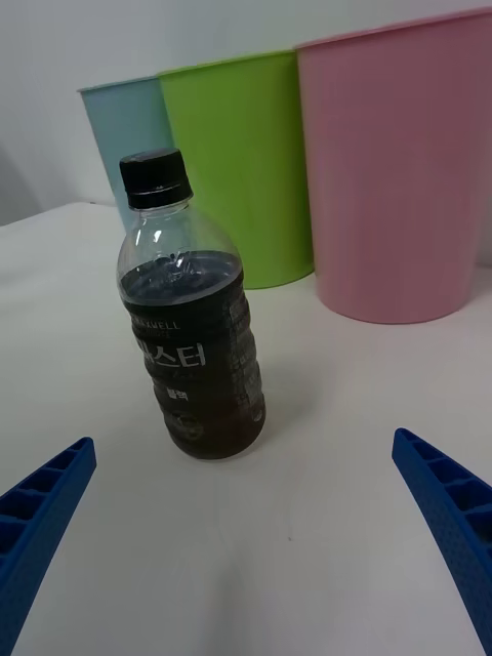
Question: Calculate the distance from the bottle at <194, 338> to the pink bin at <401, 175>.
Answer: 0.203 m.

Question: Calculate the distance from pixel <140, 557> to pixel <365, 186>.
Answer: 0.294 m.

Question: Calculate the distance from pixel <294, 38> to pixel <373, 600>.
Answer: 0.526 m.

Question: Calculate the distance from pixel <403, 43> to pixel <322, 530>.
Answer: 0.293 m.

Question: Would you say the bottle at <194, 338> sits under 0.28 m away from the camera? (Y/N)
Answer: Y.

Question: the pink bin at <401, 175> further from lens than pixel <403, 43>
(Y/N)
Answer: Y.

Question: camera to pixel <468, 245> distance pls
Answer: 0.335 m.

